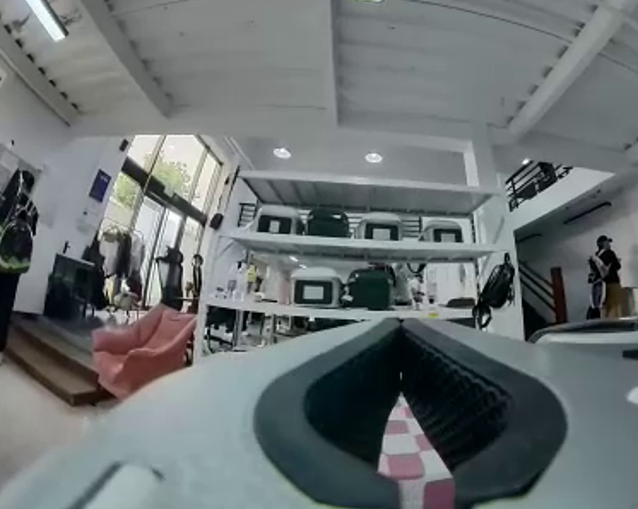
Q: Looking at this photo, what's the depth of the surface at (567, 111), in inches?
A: 60.2 inches.
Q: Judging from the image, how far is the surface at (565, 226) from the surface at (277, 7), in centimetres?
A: 628.8 centimetres.
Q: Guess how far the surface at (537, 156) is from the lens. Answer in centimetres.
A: 204.9 centimetres.
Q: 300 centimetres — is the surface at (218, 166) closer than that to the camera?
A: No.
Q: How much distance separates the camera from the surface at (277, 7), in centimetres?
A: 133.8 centimetres.
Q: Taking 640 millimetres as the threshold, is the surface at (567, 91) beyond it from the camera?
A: Yes.
